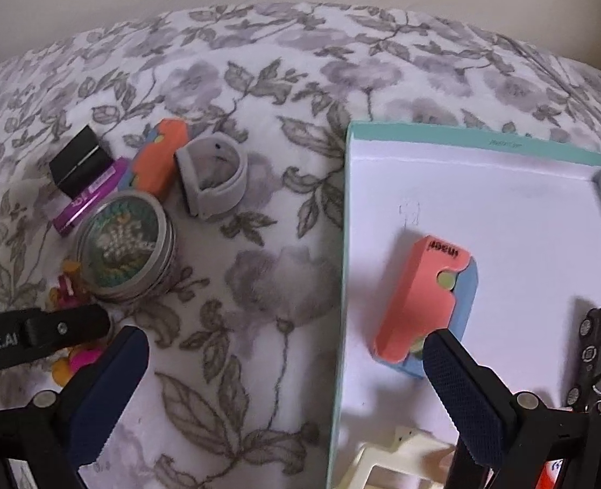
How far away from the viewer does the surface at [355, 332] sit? About 0.169m from the camera.
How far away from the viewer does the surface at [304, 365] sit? About 0.166m from the camera.
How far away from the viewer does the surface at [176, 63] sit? About 0.292m from the camera.
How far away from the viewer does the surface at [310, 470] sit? About 0.141m from the camera.
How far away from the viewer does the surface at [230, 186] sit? About 0.194m from the camera.
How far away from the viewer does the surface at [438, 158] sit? About 0.209m from the camera.
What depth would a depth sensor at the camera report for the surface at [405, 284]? That's 0.160m.
